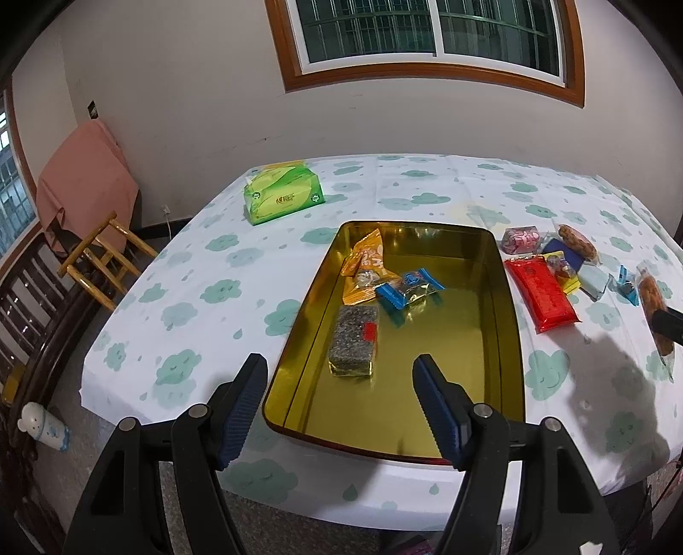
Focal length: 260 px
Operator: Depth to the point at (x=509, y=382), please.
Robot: I'd estimate 16.4 centimetres.
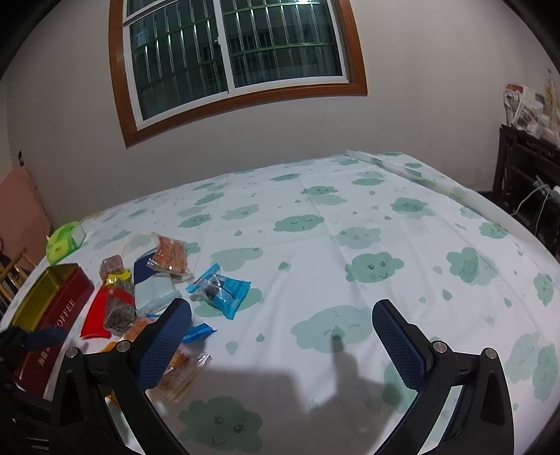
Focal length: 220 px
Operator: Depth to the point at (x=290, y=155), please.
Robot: I'd estimate 120.3 centimetres.
